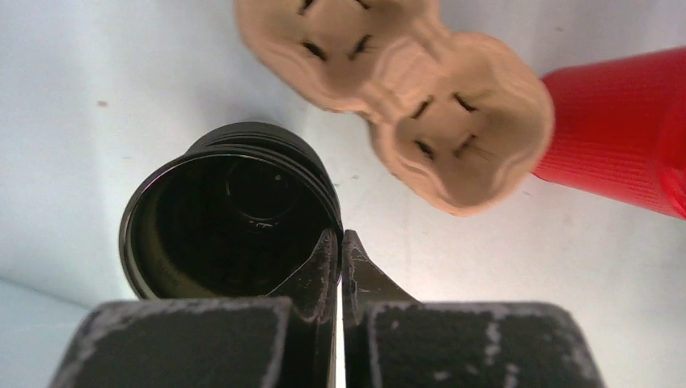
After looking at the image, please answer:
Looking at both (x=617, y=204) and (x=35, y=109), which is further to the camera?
(x=617, y=204)

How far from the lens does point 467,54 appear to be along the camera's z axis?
0.725 feet

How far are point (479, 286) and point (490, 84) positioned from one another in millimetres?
205

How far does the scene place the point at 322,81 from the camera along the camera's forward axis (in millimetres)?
218

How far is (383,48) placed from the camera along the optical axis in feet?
0.70

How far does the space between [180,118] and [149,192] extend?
0.505ft

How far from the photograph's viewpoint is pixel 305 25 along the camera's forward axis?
23.9cm

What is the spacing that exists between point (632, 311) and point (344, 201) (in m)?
0.35

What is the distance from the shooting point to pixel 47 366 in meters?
0.31

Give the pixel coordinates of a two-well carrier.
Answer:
(405,105)

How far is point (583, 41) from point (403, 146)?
20.7 cm

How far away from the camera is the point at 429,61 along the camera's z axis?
0.697ft

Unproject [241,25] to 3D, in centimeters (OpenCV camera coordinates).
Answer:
(-6.0, -9.9, 20.0)

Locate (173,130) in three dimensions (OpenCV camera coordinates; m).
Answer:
(-0.137, -0.052, 0.277)

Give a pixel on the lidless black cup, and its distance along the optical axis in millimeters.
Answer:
(231, 227), 212 millimeters

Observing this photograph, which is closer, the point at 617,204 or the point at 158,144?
the point at 158,144

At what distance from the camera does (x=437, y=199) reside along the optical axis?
0.760 feet

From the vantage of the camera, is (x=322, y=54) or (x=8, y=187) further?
(x=8, y=187)

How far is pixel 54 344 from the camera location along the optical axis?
30.5cm
